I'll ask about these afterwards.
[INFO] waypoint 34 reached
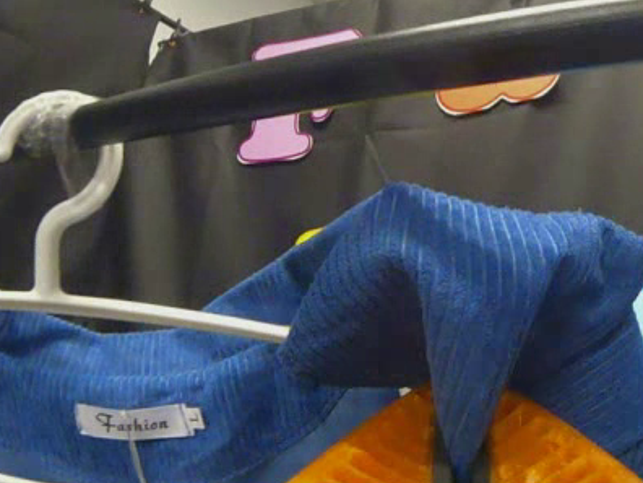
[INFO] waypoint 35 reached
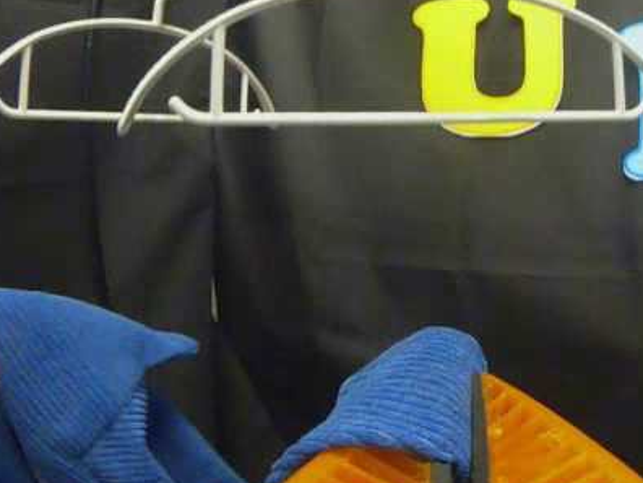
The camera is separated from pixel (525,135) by 75.1 centimeters.
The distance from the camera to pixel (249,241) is 106.3 centimeters.
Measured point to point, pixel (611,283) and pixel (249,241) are 68.4 centimeters apart.
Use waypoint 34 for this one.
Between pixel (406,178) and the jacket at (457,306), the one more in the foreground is the jacket at (457,306).
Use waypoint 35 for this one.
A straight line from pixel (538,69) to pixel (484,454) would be 83.3 centimeters long.
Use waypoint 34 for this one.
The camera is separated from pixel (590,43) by 8.5 centimeters.
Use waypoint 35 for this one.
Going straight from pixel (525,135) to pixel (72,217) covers 79.7 centimeters.
